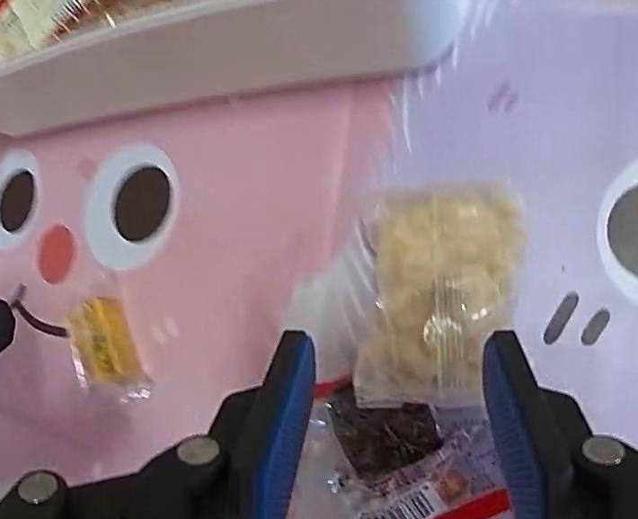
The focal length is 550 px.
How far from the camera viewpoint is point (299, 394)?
10.9 centimetres

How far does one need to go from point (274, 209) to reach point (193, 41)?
0.272ft

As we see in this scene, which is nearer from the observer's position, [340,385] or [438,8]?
[438,8]

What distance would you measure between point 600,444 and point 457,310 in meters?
0.10

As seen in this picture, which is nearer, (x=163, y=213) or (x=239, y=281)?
(x=239, y=281)

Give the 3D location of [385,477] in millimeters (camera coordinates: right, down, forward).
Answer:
(23, 84, 200)

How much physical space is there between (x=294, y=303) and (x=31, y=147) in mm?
211

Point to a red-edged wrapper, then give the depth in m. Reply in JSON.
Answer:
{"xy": [396, 448], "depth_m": 0.196}

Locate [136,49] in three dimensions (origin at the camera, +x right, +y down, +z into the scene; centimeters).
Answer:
(-7.6, -8.2, 20.2)

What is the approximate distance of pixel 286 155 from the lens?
0.813 ft

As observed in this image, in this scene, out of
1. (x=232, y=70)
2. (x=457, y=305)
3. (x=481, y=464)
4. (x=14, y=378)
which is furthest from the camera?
(x=14, y=378)

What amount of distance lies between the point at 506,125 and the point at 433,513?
16.2 centimetres

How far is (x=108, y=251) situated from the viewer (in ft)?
0.91

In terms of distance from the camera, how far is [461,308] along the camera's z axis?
17.3 centimetres

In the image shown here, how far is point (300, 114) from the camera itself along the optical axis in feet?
0.81

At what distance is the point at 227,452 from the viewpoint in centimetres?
8.6

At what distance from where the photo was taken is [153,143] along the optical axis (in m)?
0.28

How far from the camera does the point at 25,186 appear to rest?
31.2 cm
